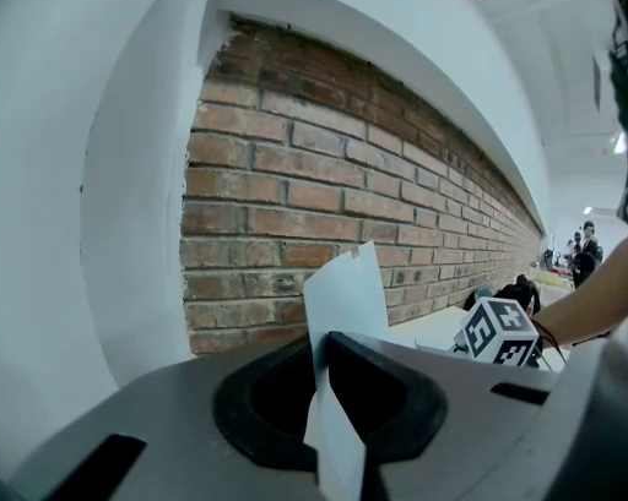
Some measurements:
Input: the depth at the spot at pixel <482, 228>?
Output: 68.7 cm
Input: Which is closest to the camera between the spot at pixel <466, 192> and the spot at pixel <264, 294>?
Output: The spot at pixel <264, 294>
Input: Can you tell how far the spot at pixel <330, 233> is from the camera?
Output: 37.7 cm
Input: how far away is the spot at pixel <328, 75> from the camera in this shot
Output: 31.3 cm
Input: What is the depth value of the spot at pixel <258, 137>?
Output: 29.2 cm
